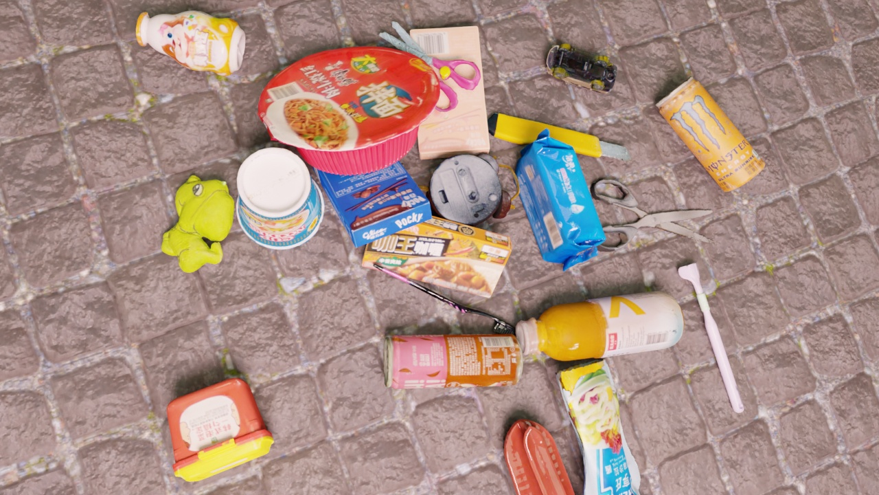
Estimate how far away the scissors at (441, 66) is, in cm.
73.8
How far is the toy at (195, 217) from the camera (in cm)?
67.8
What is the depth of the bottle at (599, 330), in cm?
72.2
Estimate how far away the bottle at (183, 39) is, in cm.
69.7
